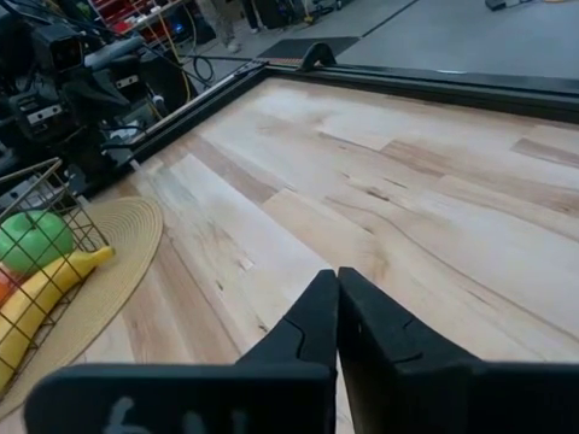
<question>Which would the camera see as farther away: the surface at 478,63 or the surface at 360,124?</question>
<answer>the surface at 478,63</answer>
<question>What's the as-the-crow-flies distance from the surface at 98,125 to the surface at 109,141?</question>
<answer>0.060 metres</answer>
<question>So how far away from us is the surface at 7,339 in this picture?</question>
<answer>0.386 metres</answer>
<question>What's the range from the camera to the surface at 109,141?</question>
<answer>0.735 metres</answer>
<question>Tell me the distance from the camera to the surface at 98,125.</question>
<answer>0.678 metres</answer>
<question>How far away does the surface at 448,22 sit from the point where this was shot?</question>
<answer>3.010 metres</answer>
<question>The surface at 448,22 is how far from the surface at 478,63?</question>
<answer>0.899 metres</answer>
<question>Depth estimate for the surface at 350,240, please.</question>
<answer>0.331 metres</answer>
